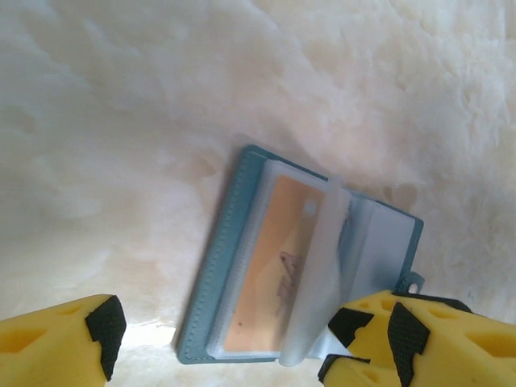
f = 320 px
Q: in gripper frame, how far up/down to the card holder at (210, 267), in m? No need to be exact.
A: down 0.02 m
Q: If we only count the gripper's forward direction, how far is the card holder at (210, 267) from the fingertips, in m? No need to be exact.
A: 0.05 m
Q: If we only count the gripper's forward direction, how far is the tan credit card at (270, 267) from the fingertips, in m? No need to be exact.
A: 0.05 m
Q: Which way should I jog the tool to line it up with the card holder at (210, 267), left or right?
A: left
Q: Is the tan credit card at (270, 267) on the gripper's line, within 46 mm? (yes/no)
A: yes
